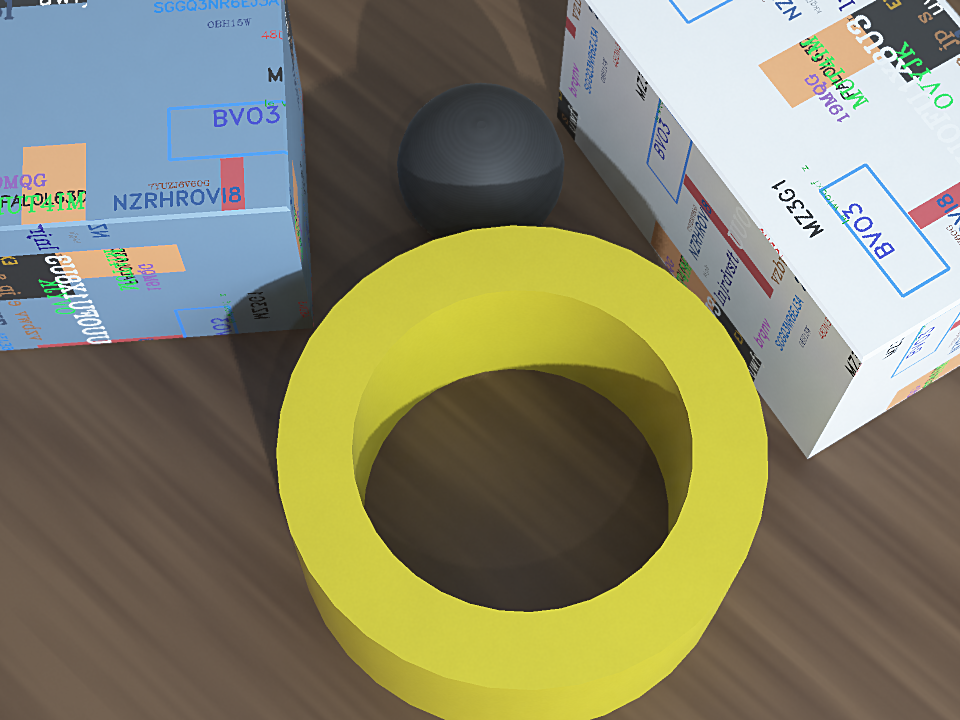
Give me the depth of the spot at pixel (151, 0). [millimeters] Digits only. 401
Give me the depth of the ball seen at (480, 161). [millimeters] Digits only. 415
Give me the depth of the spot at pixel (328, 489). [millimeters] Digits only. 375
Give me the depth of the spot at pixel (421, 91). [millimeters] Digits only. 470
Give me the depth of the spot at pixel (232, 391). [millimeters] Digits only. 435
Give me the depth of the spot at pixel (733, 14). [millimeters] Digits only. 404
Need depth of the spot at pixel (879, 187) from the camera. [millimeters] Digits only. 386
